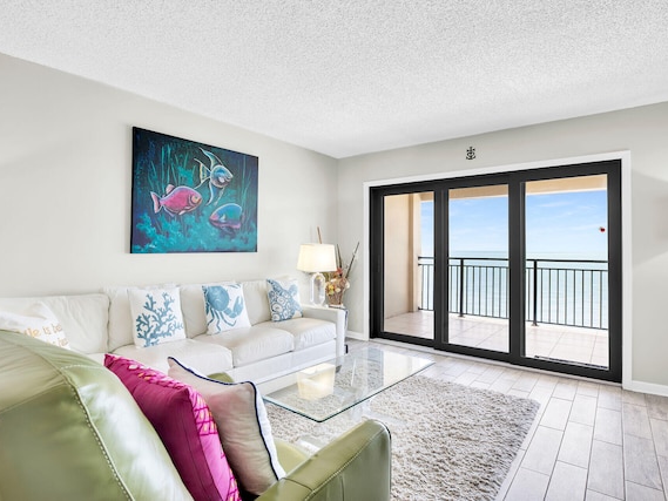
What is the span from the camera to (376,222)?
16.7 feet

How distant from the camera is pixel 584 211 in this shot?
155 inches

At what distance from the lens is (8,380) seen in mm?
628

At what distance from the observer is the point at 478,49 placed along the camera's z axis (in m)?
2.43

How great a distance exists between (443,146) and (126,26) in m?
3.30

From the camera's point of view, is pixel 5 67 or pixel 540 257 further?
pixel 540 257

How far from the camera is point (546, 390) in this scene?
3231 millimetres

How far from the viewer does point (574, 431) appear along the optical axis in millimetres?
2504

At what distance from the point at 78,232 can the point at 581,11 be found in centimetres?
360

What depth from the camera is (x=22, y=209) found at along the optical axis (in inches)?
104

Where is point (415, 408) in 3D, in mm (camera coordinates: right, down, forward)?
(611, 1190, 2810)

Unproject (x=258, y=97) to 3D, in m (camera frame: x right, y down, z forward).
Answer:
(-0.64, -1.31, 3.25)

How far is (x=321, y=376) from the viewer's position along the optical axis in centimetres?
255

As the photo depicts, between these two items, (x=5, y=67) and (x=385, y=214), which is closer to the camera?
(x=5, y=67)

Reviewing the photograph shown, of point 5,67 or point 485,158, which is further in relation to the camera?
point 485,158

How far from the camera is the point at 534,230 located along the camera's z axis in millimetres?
4045

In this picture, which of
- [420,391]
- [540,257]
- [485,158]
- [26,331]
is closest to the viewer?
[26,331]

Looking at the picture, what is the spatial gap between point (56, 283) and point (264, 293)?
1732mm

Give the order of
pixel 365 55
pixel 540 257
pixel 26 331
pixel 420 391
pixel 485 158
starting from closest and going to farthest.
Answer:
pixel 26 331 < pixel 365 55 < pixel 420 391 < pixel 485 158 < pixel 540 257

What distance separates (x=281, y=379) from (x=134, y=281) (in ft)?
5.59

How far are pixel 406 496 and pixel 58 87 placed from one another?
350 centimetres

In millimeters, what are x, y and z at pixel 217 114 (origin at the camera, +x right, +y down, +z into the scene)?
(-1118, -1315, 3659)

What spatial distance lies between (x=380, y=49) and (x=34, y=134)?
8.08 ft
